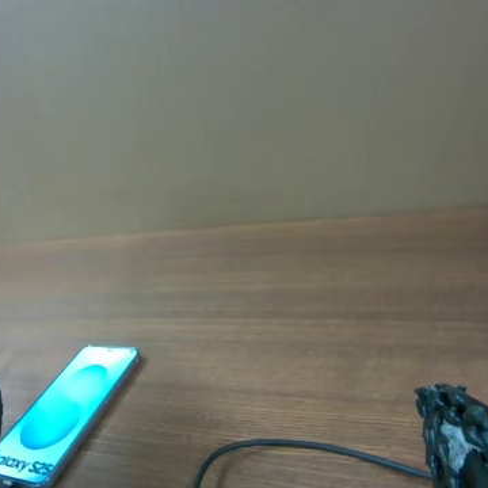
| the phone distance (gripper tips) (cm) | 30.3 |
